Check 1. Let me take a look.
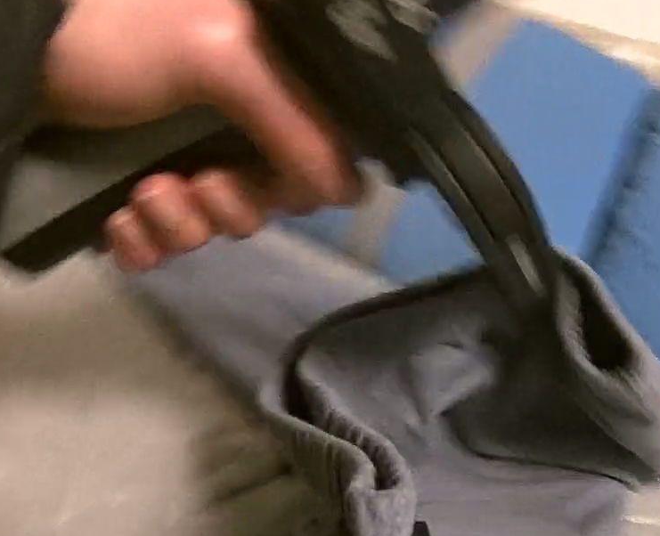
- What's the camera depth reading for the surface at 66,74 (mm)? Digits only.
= 153
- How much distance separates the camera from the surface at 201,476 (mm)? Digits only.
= 277
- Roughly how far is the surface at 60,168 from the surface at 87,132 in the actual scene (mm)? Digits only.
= 12
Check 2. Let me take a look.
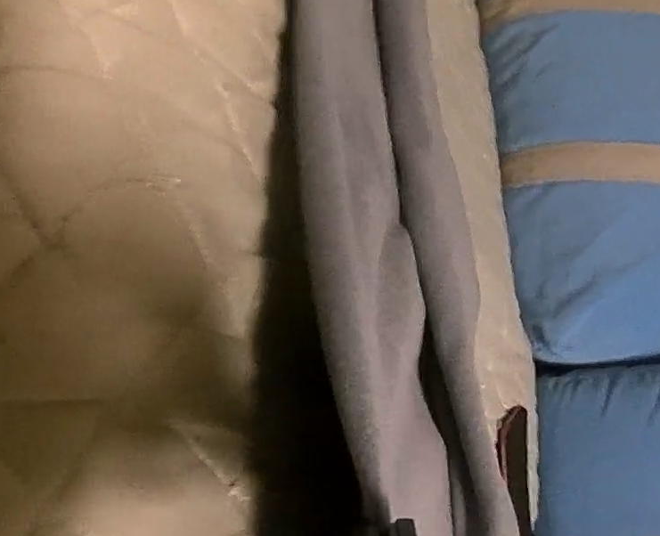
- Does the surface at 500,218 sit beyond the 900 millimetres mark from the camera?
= no
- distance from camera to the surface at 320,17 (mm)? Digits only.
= 269
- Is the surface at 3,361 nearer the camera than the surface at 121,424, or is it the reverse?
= surface at 3,361
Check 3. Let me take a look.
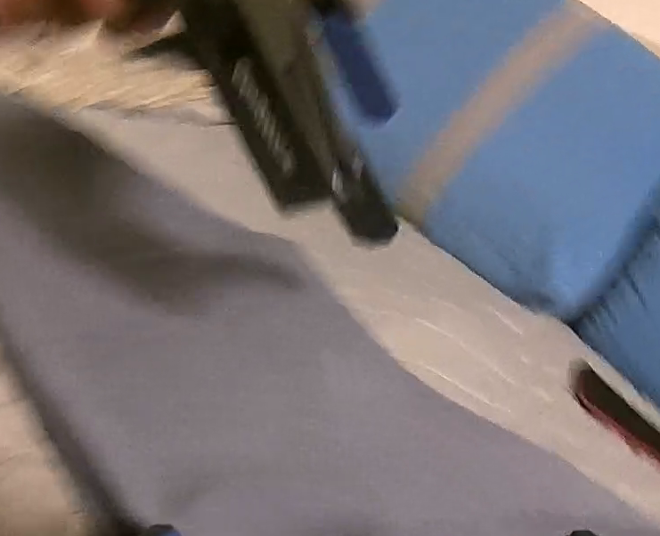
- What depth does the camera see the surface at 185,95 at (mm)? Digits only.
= 736
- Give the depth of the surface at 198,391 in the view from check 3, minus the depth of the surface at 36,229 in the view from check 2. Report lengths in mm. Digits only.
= 90
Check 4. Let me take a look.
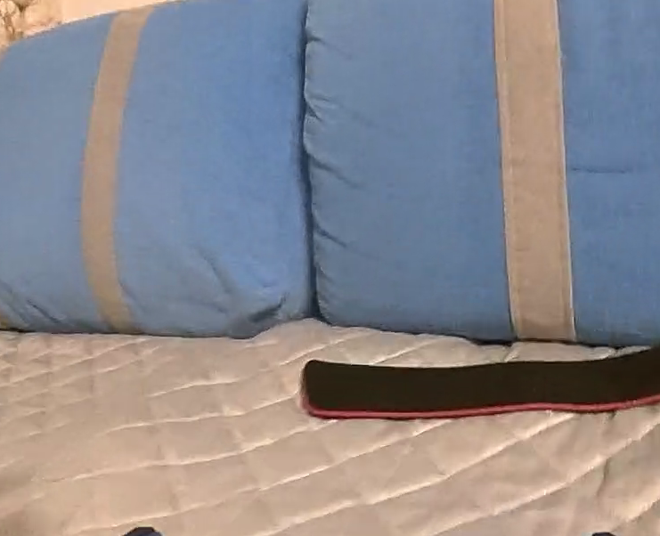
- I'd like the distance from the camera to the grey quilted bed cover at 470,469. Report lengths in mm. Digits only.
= 333
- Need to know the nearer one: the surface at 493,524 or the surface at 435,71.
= surface at 493,524
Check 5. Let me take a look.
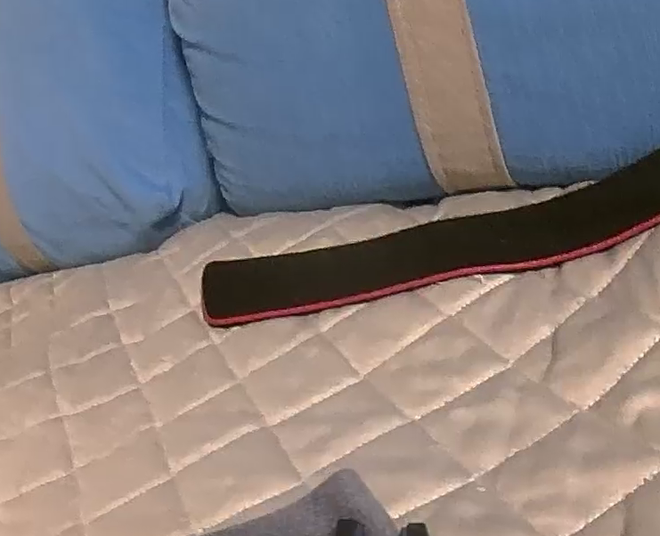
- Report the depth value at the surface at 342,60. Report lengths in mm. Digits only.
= 374
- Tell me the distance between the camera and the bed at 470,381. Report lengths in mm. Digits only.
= 253
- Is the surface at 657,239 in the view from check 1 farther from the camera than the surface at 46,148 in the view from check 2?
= yes
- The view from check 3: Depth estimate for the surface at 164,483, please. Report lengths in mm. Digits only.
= 201
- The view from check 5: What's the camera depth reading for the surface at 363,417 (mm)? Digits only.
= 259
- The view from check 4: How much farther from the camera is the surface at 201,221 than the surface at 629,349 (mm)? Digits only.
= 148
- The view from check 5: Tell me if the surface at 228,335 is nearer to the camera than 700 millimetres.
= yes
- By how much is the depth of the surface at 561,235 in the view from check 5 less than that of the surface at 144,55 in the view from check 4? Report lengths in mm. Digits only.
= 299
